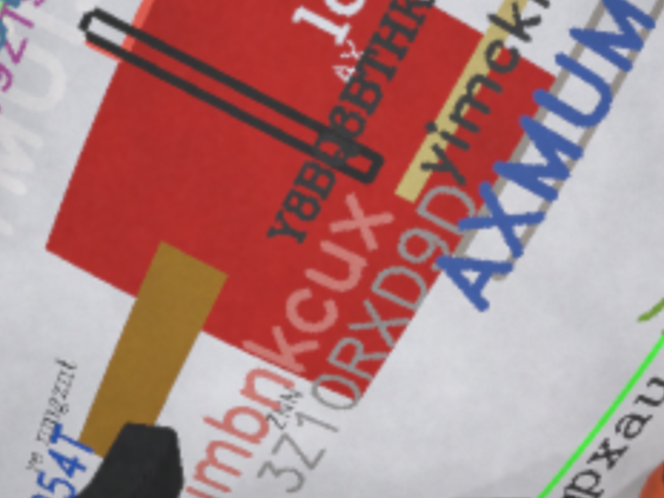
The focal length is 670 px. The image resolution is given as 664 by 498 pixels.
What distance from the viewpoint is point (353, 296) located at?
0.621 feet

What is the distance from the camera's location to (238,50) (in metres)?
0.17

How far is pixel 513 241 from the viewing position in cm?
18.3

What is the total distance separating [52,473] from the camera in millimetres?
218
